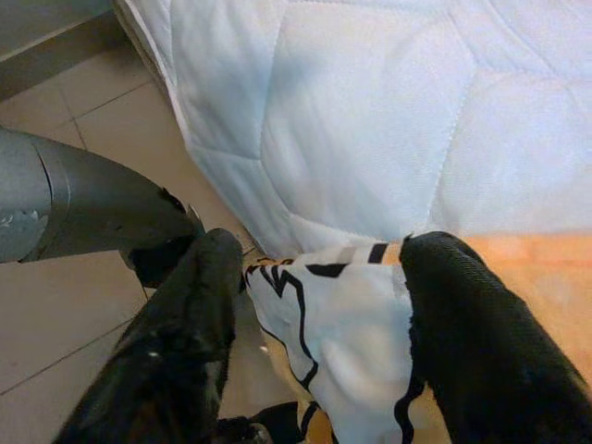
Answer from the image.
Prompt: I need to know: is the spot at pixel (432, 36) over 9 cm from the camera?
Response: yes

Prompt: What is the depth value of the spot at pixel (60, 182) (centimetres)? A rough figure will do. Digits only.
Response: 27

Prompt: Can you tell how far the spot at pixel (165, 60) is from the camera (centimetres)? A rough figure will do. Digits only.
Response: 29

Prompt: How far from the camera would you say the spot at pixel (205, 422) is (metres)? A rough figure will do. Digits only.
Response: 0.07

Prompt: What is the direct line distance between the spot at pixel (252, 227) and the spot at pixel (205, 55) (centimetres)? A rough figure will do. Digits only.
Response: 11

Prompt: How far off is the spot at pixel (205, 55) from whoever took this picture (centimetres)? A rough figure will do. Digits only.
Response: 24

